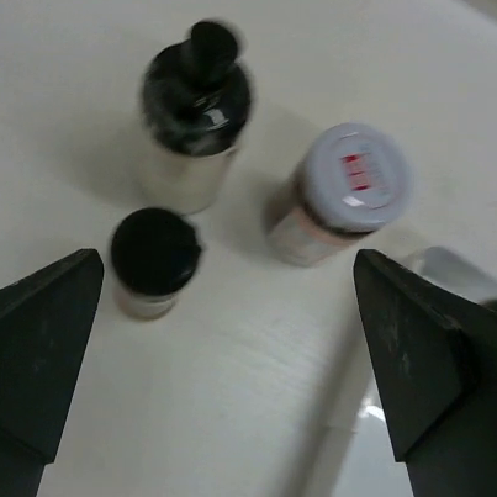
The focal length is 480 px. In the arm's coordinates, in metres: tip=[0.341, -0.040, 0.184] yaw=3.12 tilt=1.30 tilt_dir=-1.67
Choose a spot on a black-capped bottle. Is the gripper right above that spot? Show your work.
Black-capped bottle: pixel (196, 99)
Where the gripper would land: (161, 338)
Offset right in the picture ~ -0.003 m
Offset up in the picture ~ 0.095 m
Picture right, in the arm's axes = (cos(yaw), sin(yaw)) = (cos(3.12), sin(3.12)) = (-1.000, 0.022)
Picture up, in the arm's axes = (-sin(yaw), cos(yaw)) = (-0.022, -1.000)
Move = offset right * picture right + offset up * picture up = -0.003 * (-1.000, 0.022) + 0.095 * (-0.022, -1.000) = (0.001, -0.095) m
New position = tip + move = (0.341, -0.040) + (0.001, -0.095) = (0.342, -0.135) m
Length of the move = sqrt(0.001**2 + (-0.095)**2) = 0.095 m
Lined up (within 0.02 m)? 0.095 >= 0.02, so no
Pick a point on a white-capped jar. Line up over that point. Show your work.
White-capped jar: pixel (350, 185)
Where the gripper would land: (161, 338)
Offset right in the picture ~ 0.085 m
Offset up in the picture ~ 0.069 m
Picture right, in the arm's axes = (cos(yaw), sin(yaw)) = (cos(3.12), sin(3.12)) = (-1.000, 0.022)
Picture up, in the arm's axes = (-sin(yaw), cos(yaw)) = (-0.022, -1.000)
Move = offset right * picture right + offset up * picture up = 0.085 * (-1.000, 0.022) + 0.069 * (-0.022, -1.000) = (-0.087, -0.067) m
New position = tip + move = (0.341, -0.040) + (-0.087, -0.067) = (0.254, -0.107) m
Length of the move = sqrt((-0.087)**2 + (-0.067)**2) = 0.110 m
Lined up to begin with (within 0.02 m)? 0.110 >= 0.02, so no
